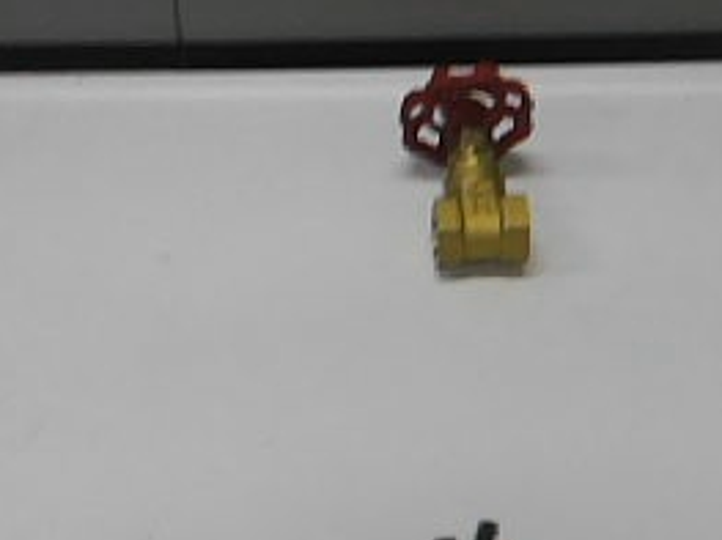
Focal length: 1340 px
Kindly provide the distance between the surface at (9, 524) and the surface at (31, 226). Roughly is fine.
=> 14 centimeters
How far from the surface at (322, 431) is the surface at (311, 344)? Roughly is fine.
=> 4 centimeters
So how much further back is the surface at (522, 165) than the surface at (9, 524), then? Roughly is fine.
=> 13 centimeters
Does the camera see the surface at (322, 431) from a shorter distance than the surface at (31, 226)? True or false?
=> true
